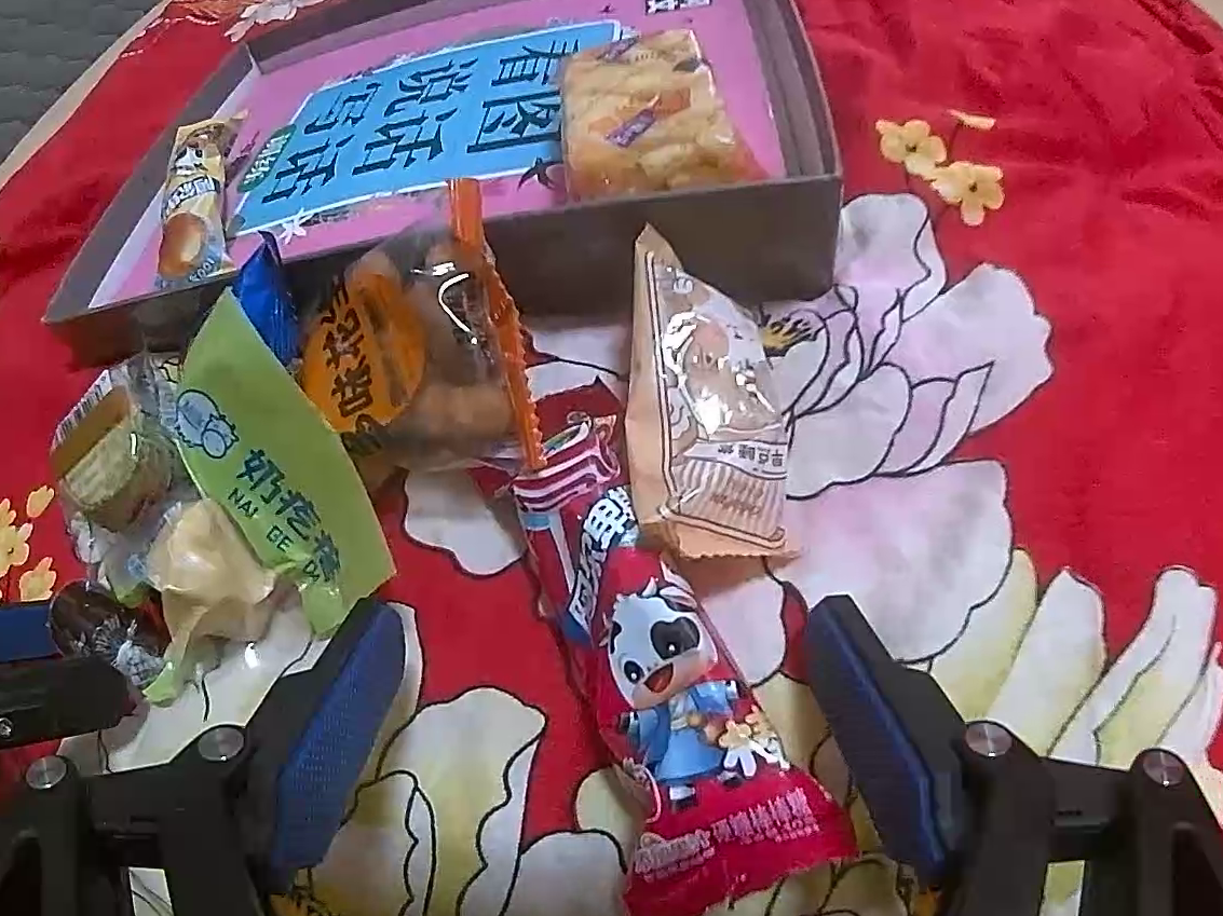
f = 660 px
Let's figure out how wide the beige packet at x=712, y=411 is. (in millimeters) 32 mm
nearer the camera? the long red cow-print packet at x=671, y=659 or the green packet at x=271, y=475 the long red cow-print packet
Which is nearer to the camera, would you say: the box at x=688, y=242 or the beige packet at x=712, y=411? the beige packet
